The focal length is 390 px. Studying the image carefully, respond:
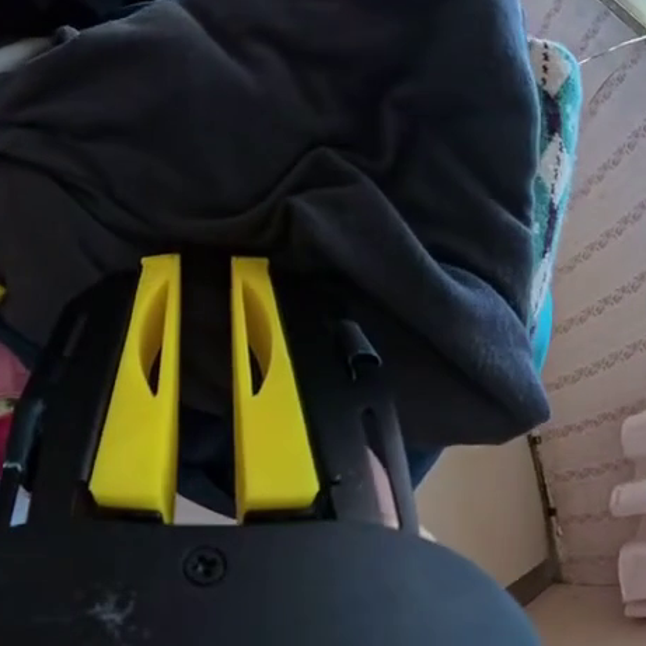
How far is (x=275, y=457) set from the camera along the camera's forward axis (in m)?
0.069

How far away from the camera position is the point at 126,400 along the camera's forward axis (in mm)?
70

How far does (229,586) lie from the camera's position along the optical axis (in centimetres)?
4.7

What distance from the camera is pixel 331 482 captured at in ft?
0.223

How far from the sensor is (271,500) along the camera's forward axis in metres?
0.064

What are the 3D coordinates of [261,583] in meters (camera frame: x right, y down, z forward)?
(-0.006, 0.036, 0.048)

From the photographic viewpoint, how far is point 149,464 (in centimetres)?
6.2

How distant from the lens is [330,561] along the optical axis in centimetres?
5.2

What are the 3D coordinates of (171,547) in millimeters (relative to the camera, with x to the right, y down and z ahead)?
(-19, 32, 48)

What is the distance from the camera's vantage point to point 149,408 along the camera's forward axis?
0.229ft

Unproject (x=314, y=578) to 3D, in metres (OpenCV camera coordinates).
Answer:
(0.001, 0.036, 0.050)

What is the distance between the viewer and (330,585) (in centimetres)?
5.0

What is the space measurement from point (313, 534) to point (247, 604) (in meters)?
0.014

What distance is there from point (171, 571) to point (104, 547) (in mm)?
10
